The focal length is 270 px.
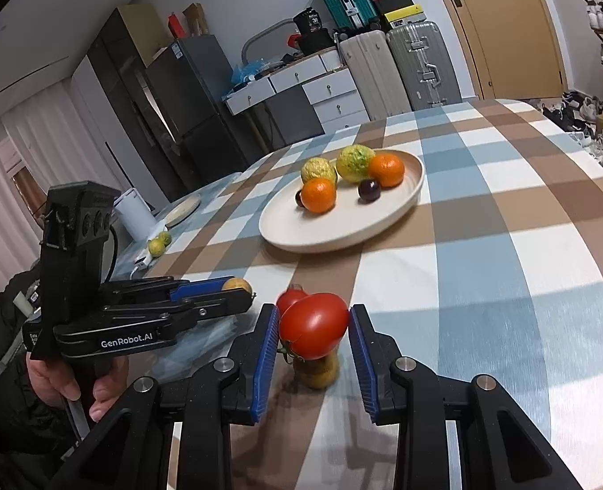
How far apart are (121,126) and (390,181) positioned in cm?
331.5

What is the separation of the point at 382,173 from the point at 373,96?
1602 millimetres

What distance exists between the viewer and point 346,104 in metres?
1.669

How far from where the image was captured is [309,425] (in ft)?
0.444

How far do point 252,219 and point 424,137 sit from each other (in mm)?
309

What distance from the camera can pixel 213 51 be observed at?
189.1 cm

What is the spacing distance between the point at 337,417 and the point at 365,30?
1.944 m

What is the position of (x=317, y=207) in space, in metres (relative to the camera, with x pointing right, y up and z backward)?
(0.018, 0.042, -0.308)

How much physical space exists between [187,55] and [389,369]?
95.26 inches

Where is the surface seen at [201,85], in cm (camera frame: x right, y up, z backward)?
(-81.2, 127.5, -181.3)

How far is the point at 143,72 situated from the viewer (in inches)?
74.72

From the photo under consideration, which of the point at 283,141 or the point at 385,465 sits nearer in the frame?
the point at 385,465

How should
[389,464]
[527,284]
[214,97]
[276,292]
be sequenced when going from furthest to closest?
[214,97] > [276,292] > [527,284] > [389,464]

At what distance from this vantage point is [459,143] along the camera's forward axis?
32.5 centimetres

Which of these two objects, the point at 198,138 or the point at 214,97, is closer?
the point at 214,97

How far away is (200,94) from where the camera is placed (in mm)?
1865

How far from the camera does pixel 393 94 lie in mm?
1500

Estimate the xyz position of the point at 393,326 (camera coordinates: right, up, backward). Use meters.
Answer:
(0.060, -0.054, -0.167)

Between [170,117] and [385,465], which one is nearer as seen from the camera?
[385,465]

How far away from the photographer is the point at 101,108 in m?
2.286

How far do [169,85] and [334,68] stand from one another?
1.425 m

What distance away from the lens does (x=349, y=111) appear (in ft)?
5.557

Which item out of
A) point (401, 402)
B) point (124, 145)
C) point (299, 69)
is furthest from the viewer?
point (124, 145)
